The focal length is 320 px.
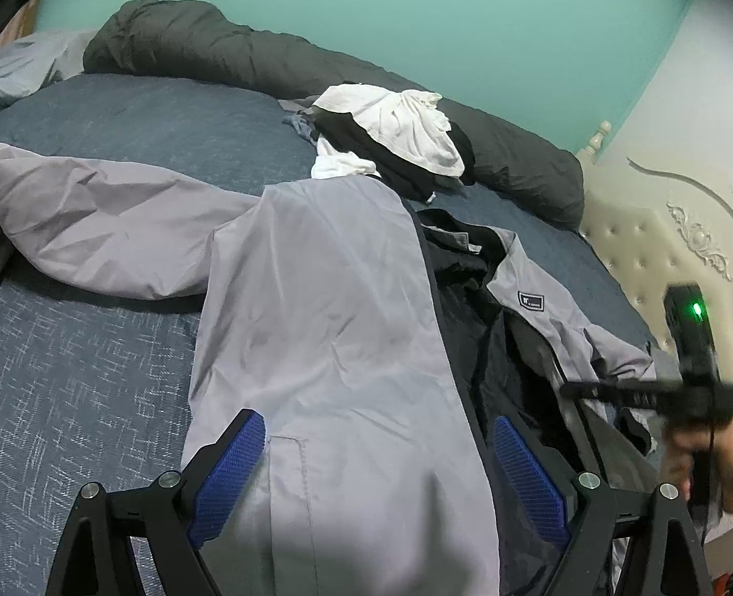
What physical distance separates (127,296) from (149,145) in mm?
319

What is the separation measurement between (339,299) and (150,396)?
153 millimetres

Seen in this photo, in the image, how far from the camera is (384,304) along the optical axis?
0.260 meters

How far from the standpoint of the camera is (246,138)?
1.531 ft

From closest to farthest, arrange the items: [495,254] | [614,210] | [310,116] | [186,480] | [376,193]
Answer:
[186,480], [376,193], [495,254], [310,116], [614,210]

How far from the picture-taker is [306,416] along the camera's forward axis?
0.188m

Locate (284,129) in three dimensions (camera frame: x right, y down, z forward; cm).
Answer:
(-16.7, -34.3, 56.6)

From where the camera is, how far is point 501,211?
33.58 inches

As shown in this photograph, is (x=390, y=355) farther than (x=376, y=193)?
No

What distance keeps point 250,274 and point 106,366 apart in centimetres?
11.8

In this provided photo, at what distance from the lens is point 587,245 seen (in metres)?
1.097

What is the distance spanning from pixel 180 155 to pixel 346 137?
30.9 centimetres

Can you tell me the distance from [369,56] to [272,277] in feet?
3.343

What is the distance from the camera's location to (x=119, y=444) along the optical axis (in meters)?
0.126

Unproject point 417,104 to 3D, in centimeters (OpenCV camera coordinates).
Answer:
(11.0, -43.9, 62.0)

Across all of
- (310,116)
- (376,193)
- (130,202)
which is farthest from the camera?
(310,116)

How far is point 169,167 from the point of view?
328 mm

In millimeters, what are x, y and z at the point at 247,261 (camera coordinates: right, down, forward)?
(-78, -25, 200)

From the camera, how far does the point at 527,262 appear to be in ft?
1.550

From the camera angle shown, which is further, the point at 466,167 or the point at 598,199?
the point at 598,199

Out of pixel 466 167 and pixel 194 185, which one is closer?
pixel 194 185

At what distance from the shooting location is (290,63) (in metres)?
0.673

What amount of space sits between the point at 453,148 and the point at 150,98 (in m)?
0.674
